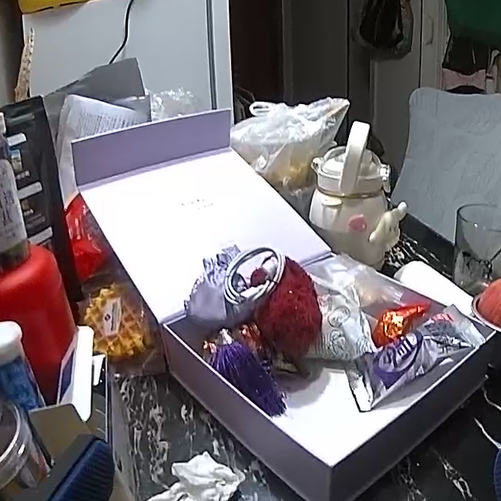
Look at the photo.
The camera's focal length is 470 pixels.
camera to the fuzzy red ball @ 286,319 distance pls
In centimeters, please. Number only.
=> 39.5
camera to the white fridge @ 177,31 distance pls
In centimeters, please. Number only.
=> 95.7
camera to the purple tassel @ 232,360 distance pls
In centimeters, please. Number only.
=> 39.8
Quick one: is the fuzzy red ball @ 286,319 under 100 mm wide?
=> yes
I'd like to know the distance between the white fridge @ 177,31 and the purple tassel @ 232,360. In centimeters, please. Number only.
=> 92.8
